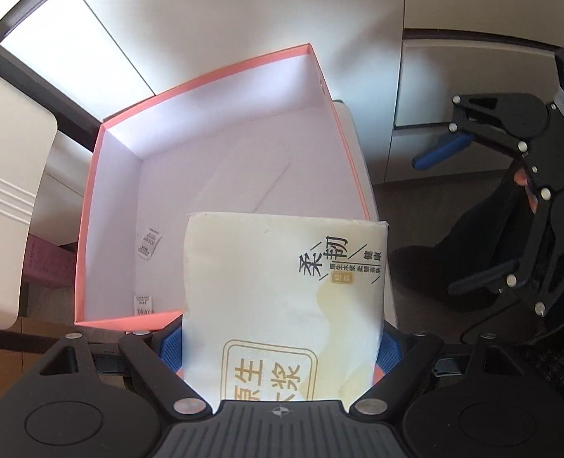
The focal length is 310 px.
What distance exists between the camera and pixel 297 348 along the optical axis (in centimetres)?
10.3

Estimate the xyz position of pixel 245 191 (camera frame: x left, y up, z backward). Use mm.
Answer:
(48, 50, -405)

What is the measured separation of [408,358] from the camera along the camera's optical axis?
79 millimetres

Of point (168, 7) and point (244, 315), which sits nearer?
point (244, 315)

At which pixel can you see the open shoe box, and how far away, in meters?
(218,91), 0.388 meters

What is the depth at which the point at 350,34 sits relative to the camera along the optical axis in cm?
32.7

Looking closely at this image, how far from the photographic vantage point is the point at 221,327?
108 mm

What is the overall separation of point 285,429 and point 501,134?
22.7 cm

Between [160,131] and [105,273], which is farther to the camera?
[160,131]

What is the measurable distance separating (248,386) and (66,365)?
0.215 ft

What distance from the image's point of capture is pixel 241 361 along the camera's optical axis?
0.344 ft

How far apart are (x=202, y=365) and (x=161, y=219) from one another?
1.172ft

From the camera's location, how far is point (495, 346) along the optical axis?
0.076m

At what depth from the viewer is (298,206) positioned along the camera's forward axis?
14.83 inches

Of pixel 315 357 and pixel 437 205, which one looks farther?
pixel 437 205

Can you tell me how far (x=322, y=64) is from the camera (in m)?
0.372

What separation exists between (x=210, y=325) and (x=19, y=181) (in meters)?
0.336

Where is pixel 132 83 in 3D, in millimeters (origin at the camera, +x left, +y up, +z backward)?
(203, 201, -352)
